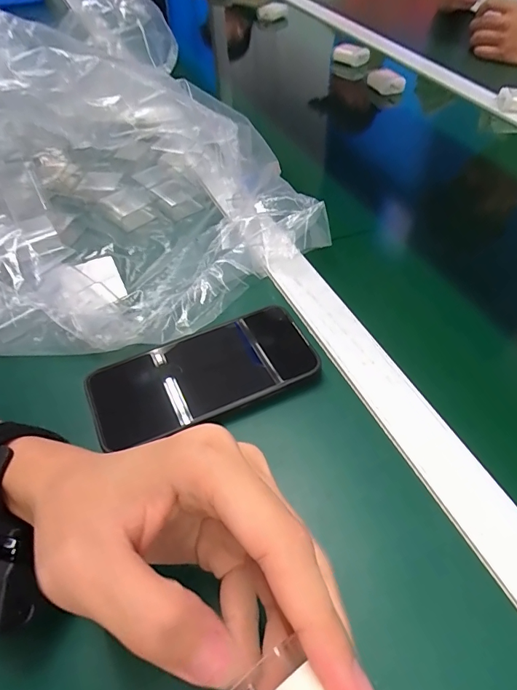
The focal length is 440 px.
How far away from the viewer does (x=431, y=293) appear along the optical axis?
1249mm

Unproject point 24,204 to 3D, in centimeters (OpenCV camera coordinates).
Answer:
(-23.2, -13.8, 46.9)

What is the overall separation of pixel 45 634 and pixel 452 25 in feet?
3.721

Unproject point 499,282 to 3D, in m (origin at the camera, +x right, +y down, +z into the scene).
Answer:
(0.688, -0.177, 1.241)

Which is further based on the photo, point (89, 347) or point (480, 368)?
point (480, 368)

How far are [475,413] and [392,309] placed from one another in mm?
431

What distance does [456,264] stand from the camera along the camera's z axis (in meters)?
1.189

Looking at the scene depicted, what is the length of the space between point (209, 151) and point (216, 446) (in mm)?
450

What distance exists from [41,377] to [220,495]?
0.273 meters

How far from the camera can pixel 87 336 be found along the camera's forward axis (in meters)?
0.351

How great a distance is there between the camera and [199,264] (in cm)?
40.2

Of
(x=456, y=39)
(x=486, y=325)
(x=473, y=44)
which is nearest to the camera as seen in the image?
(x=473, y=44)

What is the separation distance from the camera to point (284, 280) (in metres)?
0.411

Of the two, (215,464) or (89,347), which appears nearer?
(215,464)

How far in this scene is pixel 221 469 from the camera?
0.503ft

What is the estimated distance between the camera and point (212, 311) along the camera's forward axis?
379mm

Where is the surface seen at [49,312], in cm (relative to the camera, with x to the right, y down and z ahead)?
(-16.2, -2.4, 36.0)

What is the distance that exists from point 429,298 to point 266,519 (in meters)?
1.234

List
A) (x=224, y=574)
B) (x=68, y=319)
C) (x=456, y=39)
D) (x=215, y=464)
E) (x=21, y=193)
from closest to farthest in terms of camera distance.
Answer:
(x=215, y=464) < (x=224, y=574) < (x=68, y=319) < (x=21, y=193) < (x=456, y=39)

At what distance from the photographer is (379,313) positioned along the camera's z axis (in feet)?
4.194

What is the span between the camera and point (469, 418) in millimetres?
1337

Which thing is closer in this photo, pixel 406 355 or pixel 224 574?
pixel 224 574

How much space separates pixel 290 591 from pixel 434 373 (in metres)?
1.331
